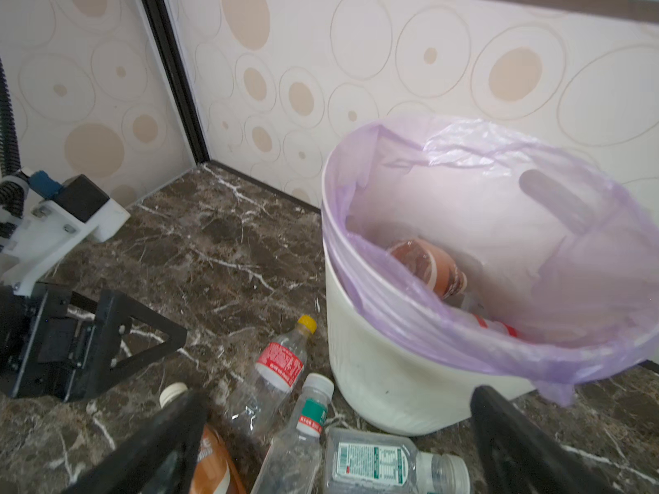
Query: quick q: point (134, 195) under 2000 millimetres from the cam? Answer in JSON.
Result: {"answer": true}
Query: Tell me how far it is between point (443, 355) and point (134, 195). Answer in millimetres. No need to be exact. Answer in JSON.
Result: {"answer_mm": 774}
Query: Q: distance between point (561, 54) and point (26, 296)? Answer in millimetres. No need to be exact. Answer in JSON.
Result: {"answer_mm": 551}
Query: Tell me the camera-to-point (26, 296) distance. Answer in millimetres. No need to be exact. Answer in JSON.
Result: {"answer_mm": 195}
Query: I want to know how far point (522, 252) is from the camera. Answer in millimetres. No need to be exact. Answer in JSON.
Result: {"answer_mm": 324}
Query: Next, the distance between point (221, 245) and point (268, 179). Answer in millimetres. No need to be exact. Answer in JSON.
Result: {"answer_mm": 232}
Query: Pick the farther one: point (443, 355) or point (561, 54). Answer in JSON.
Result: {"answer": "point (561, 54)"}
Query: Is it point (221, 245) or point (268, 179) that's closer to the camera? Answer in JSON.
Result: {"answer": "point (221, 245)"}
